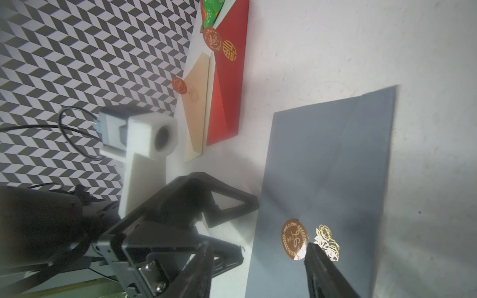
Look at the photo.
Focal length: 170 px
If a tool sits on the right side of the gold emblem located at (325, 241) in the camera's view and pushes it sideways, will the gold emblem move away from the gripper? No
Suppose the gold emblem were carried across to the other side of the gripper. Would the gripper then be to the right of it, as the camera sees it? Yes
